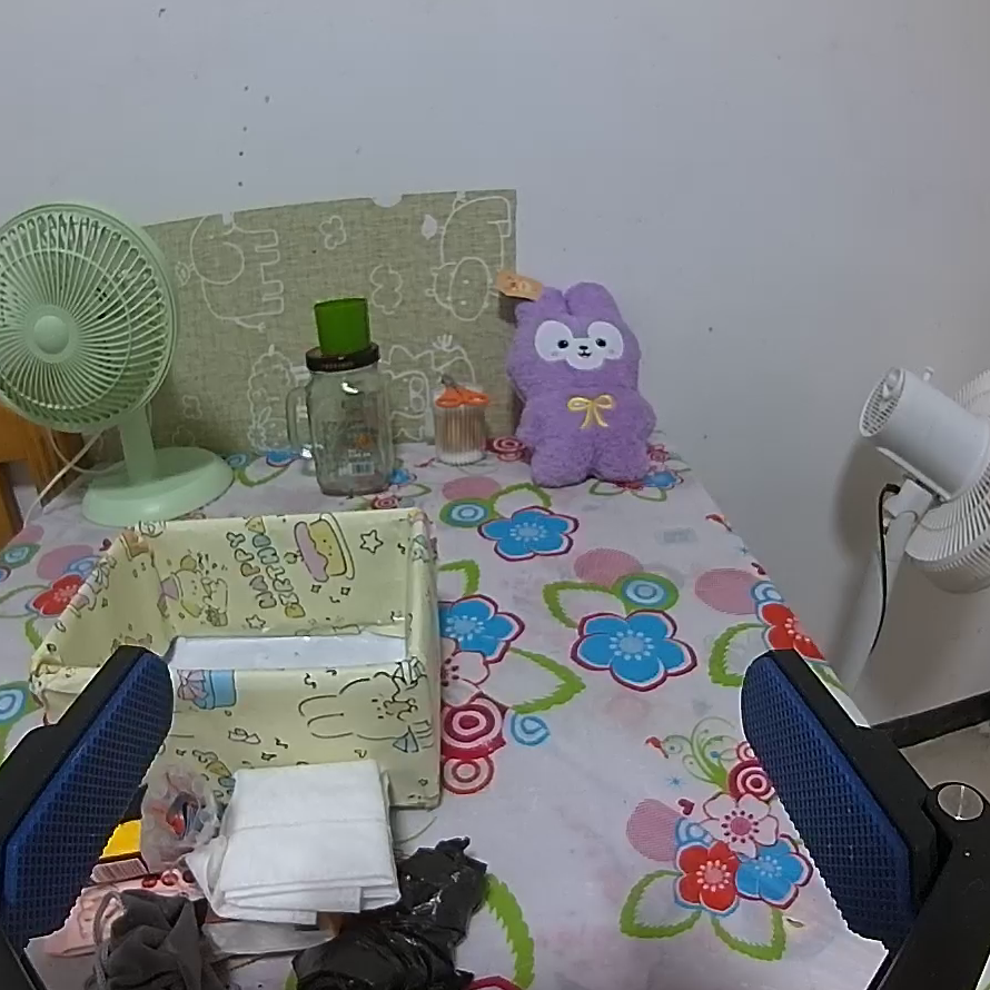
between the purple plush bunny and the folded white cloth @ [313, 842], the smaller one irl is the folded white cloth.
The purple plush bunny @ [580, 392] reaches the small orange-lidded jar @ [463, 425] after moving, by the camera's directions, 111 mm to the left, 30 mm down and 57 mm forward.
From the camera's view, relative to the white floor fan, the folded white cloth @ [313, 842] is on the left.
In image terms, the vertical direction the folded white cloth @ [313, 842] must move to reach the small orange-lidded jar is up.
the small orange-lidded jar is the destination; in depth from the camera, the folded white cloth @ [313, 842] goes farther
